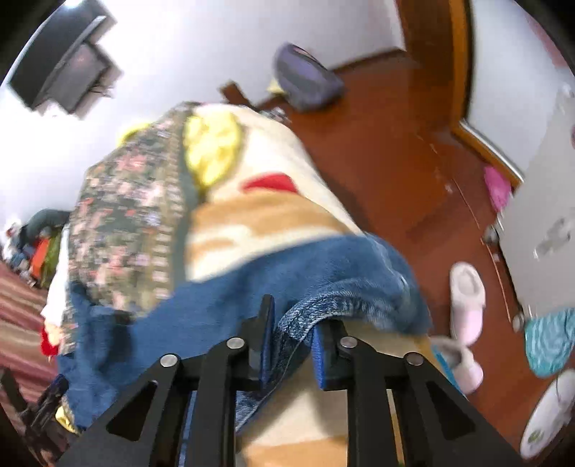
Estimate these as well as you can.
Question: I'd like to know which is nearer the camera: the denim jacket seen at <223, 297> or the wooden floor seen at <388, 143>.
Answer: Looking at the denim jacket seen at <223, 297> and the wooden floor seen at <388, 143>, the camera sits closer to the denim jacket.

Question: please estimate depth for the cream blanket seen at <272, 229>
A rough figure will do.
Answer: Along the camera's viewing axis, the cream blanket seen at <272, 229> is 22 cm out.

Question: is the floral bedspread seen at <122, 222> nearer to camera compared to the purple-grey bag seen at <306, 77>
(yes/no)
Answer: yes

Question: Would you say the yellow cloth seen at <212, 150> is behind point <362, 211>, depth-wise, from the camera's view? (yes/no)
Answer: no

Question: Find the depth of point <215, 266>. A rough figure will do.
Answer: Point <215, 266> is at a depth of 19 cm.

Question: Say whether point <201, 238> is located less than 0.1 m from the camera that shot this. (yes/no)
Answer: no

